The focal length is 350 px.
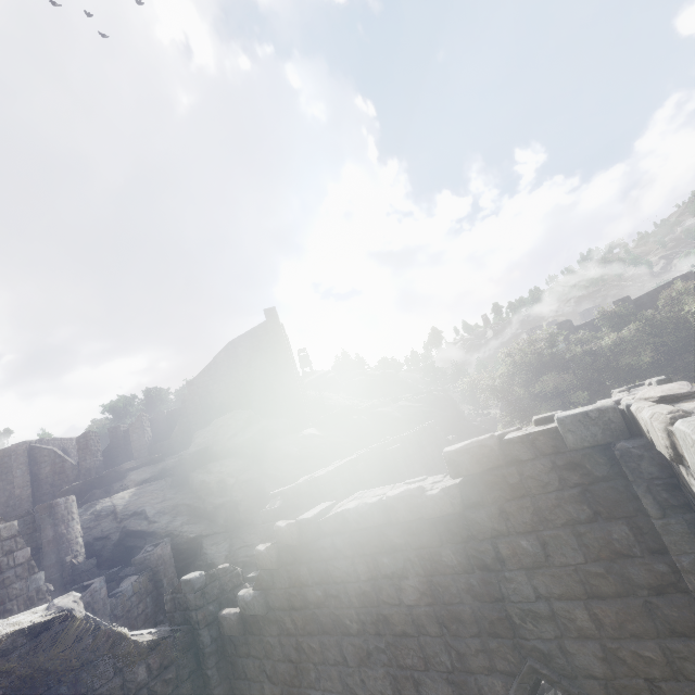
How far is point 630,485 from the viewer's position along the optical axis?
12.9ft

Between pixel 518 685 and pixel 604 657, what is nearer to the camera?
pixel 604 657

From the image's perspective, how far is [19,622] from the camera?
5.69m

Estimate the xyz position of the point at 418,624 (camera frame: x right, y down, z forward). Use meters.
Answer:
(1.08, 4.19, 5.25)

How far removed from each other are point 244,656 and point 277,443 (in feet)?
61.8

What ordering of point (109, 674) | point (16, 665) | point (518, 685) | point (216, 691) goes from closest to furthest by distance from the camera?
point (518, 685)
point (16, 665)
point (109, 674)
point (216, 691)

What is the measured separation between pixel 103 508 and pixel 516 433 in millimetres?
28173

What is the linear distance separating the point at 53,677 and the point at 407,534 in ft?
20.5

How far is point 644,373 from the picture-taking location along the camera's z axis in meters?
22.8

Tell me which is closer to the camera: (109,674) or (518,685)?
(518,685)

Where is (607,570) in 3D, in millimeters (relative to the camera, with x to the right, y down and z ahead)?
(3046, 2614, 4070)

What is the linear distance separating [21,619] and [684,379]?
1156 inches

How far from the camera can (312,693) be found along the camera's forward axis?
20.3 ft

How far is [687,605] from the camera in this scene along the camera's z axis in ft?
12.2

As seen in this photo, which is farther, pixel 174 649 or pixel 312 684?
pixel 174 649

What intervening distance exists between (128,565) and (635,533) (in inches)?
1044

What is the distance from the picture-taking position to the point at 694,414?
2.87 m

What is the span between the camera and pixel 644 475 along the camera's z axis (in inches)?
141

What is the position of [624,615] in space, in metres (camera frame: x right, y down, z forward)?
(3.18, 3.06, 3.98)

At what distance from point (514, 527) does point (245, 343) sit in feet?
109

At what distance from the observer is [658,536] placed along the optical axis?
3824 millimetres

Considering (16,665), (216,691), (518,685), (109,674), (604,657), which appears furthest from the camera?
(216,691)

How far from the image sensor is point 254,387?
34.2 meters
